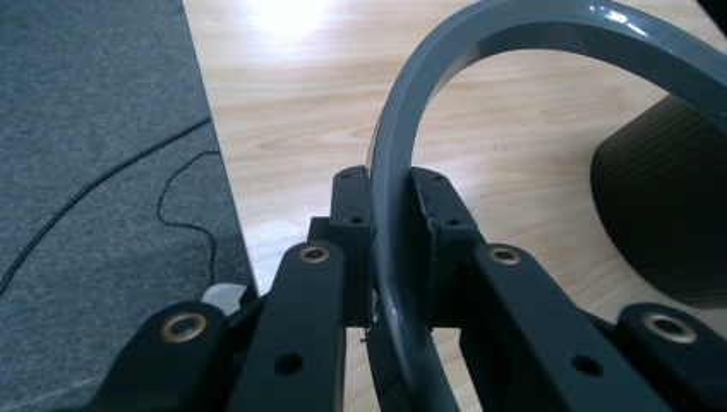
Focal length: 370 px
- range delta the spot at x=134, y=126 minus the spot at x=314, y=96: 593 mm.
- the spot at x=139, y=107 camera range: 930 mm.
- farther from lens, the spot at x=451, y=342 or the spot at x=144, y=277: The spot at x=144, y=277.
